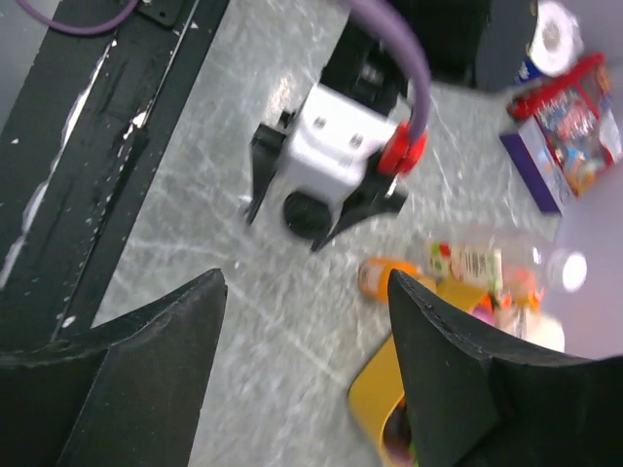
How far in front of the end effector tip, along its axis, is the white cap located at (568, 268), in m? About 0.156 meters, forward only.
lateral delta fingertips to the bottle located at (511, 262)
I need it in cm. About 23.7 centimeters right, I think.
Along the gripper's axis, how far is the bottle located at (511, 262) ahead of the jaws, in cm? Around 18.8 centimeters forward.
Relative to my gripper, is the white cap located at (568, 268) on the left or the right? Right, as far as I can tell.
